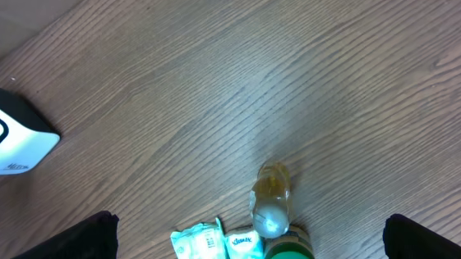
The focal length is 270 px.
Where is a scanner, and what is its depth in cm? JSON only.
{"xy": [16, 139], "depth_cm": 36.4}
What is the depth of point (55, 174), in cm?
42.2
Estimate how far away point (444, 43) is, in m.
0.368
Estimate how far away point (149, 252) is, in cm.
41.1
